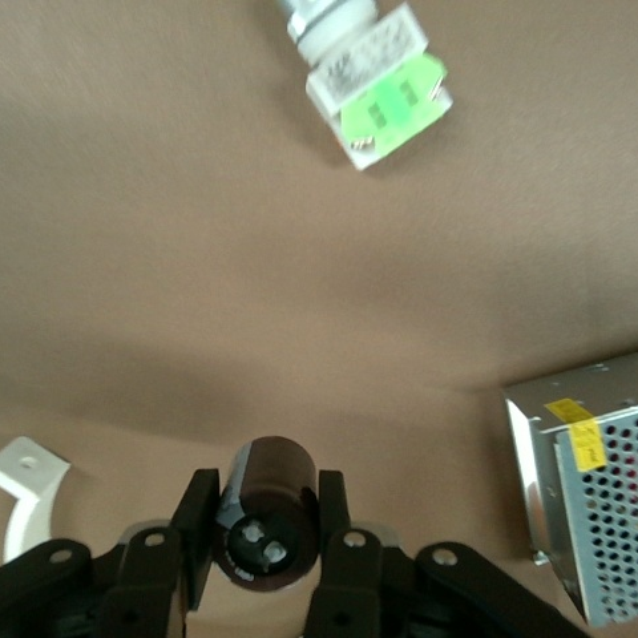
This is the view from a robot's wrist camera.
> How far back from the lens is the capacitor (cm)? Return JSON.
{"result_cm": 13.4}
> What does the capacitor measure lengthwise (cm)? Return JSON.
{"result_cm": 4.5}
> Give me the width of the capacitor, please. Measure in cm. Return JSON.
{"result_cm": 2.7}
